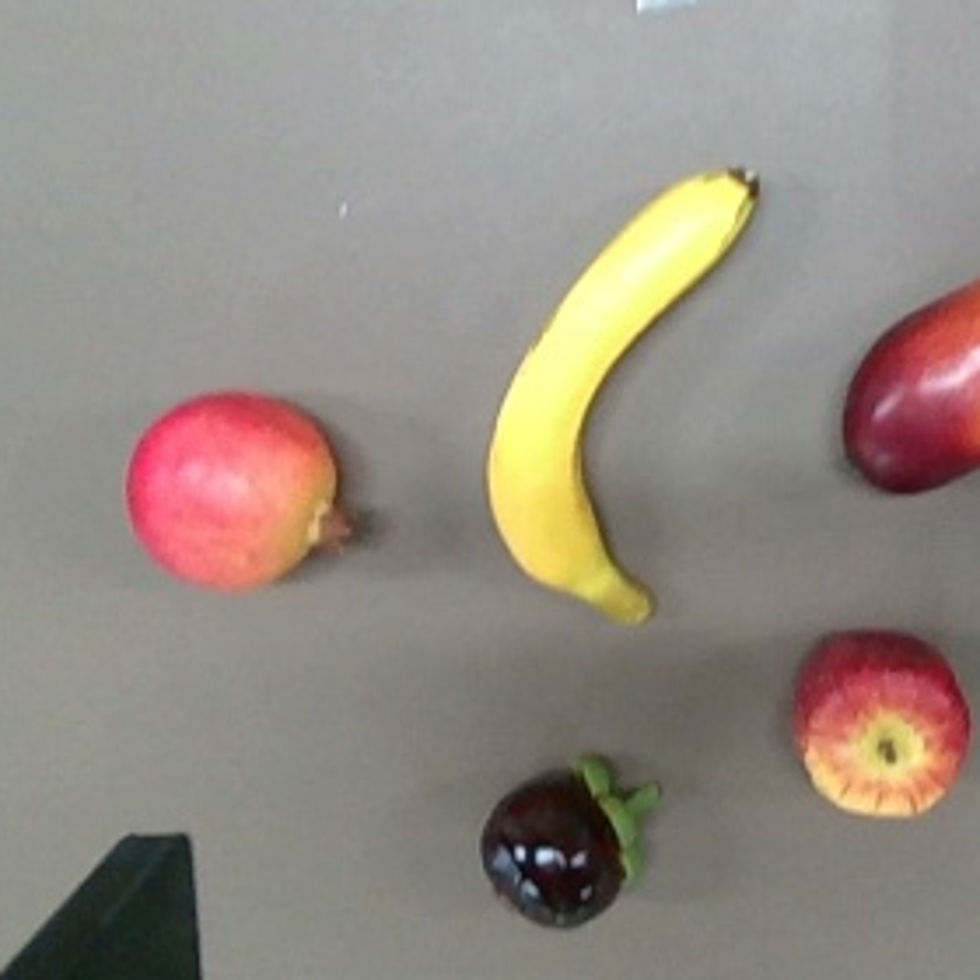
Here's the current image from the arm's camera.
- If you read the image row by row starting at the bottom edge, which of the mangosteen or the banana comes up first?
- the mangosteen
- To crop the mangosteen out of the photo while keeping the banana, which edge should you trim from: top or bottom?
- bottom
